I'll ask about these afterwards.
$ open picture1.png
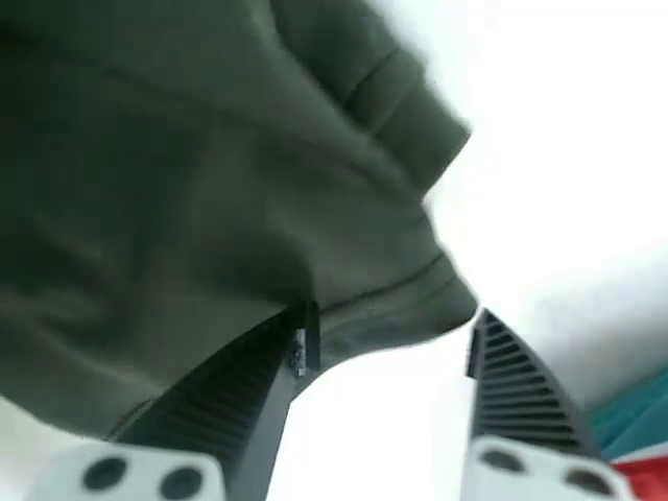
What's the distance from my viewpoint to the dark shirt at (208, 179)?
That's 12.1 centimeters.

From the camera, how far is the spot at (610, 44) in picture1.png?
Maybe 11.6 centimeters.

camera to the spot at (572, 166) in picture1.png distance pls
The camera is 13.1 centimeters from the spot at (572, 166) in picture1.png.

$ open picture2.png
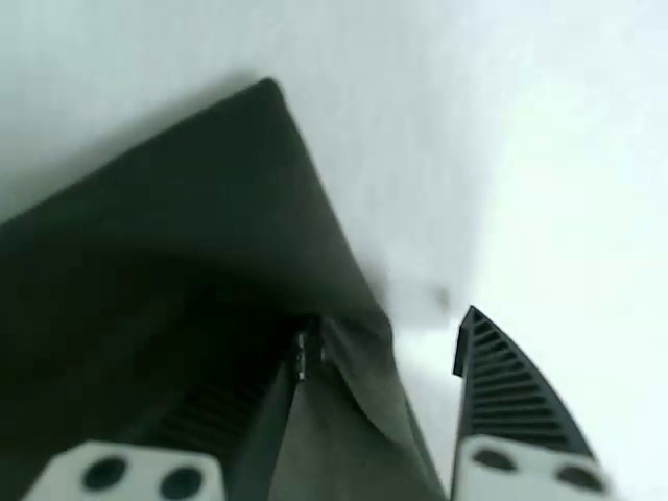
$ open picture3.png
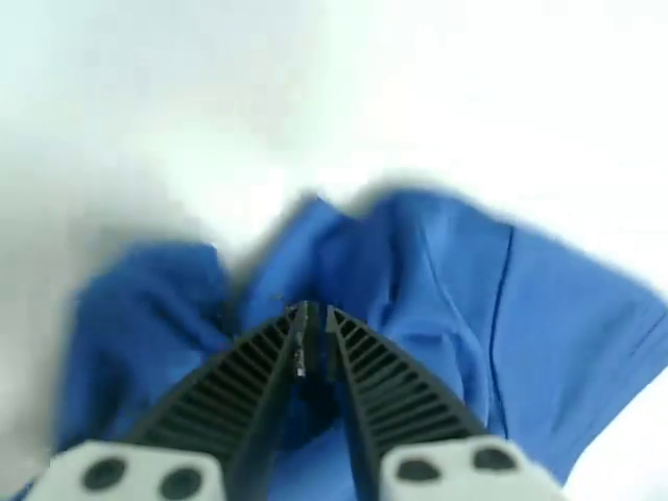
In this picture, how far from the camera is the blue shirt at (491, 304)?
The depth is 18.2 centimeters.

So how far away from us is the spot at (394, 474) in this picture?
7.5 centimeters, roughly.

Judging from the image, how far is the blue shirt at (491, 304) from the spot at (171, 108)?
Estimated: 13.7 centimeters.

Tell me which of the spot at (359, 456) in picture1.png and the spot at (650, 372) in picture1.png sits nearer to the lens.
It's the spot at (650, 372) in picture1.png.

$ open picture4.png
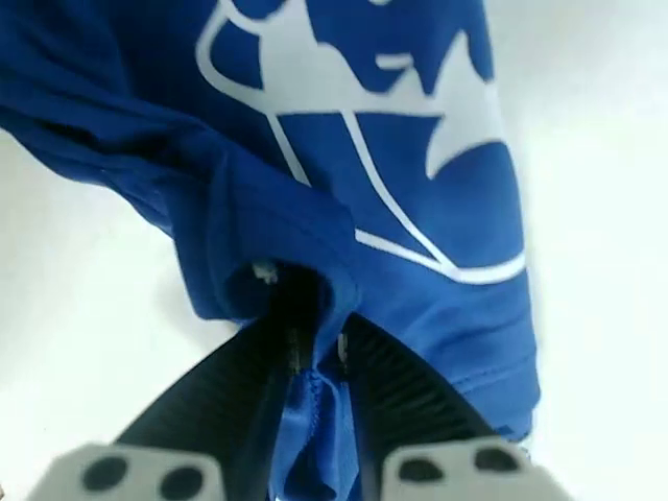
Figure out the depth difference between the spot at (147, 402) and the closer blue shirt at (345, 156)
6.1 centimeters more distance.

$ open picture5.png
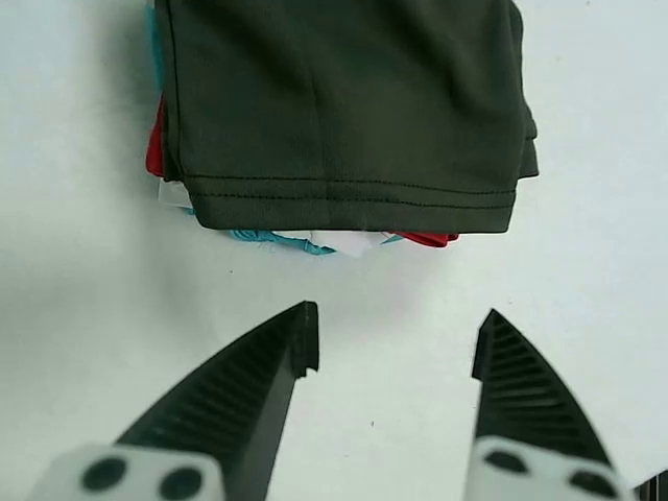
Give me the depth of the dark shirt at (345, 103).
Its depth is about 16.2 centimeters.

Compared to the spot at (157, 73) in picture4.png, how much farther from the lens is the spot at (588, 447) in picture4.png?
Looks like 5.7 centimeters.

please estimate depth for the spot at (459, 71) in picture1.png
That's 12.1 centimeters.

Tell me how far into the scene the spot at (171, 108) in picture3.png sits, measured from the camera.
Maybe 16.4 centimeters.

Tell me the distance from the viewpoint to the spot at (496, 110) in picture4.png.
The camera is 13.4 centimeters from the spot at (496, 110) in picture4.png.

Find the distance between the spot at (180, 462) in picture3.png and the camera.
7.4 centimeters from the camera.

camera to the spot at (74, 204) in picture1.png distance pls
That's 12.5 centimeters.

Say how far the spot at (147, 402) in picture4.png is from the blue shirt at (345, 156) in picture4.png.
About 13.8 centimeters apart.

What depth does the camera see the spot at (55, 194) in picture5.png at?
The spot at (55, 194) in picture5.png sits about 22.6 centimeters away.

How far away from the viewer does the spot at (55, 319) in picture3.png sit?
Its depth is about 17.7 centimeters.

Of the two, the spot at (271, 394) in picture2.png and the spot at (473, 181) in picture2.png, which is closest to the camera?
That's the spot at (271, 394) in picture2.png.

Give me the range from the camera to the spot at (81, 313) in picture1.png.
Looks like 13.8 centimeters.

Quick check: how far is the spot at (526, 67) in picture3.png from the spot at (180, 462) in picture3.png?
That's roughly 17.0 centimeters.

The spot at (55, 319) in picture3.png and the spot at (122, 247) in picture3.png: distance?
About 3.8 centimeters.

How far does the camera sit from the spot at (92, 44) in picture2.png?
Roughly 10.4 centimeters from the viewpoint.

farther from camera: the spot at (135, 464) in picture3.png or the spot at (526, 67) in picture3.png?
The spot at (526, 67) in picture3.png, it's more distant.

